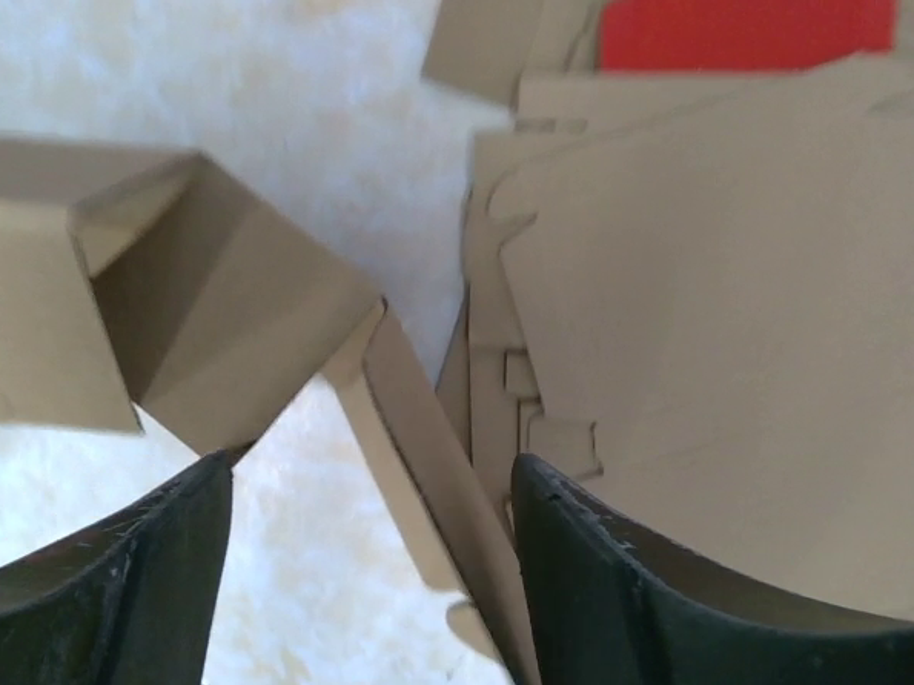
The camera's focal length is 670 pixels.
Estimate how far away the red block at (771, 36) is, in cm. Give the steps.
Physical size ~ 15.9 cm
Edges: (601, 36), (893, 36)
Size in pixels = 893 - 601 = 292 px
Distance from the camera = focal length * physical size / size in pixels = 670 * 15.9 / 292 = 36.5 cm
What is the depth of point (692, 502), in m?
0.407
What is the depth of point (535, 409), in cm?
41.1
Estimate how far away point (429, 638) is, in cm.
44.7
